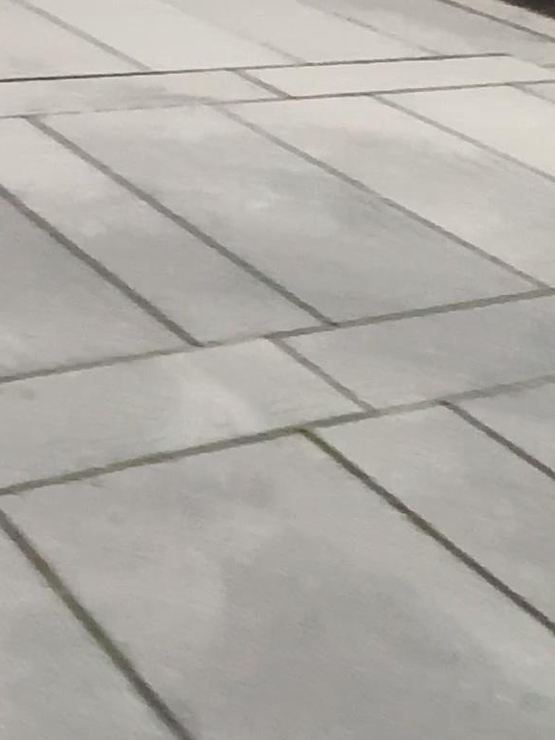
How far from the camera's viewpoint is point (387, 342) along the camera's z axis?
12.1ft

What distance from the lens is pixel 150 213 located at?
4227 millimetres

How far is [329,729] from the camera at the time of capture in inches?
93.6

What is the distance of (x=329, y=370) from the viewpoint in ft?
11.5

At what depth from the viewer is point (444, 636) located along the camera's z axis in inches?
104

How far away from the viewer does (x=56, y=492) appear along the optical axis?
9.36 ft

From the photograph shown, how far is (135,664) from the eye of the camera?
2.44 meters

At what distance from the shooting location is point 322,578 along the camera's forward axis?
8.98ft

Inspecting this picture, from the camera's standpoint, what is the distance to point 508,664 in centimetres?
260
